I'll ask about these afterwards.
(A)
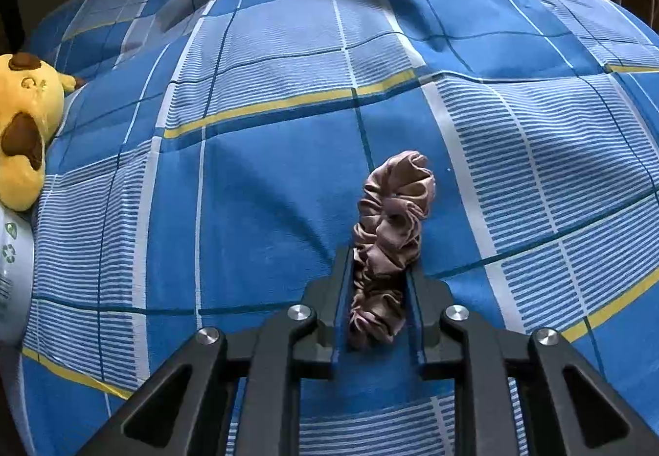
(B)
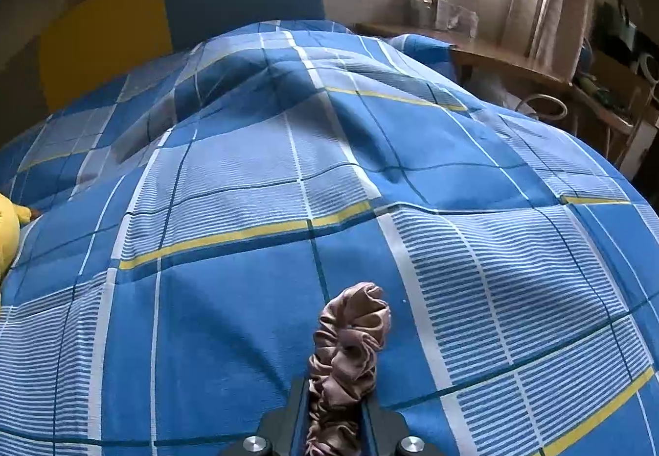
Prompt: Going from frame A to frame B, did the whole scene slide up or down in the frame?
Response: down

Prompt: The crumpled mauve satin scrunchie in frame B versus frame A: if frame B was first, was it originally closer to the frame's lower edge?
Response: yes

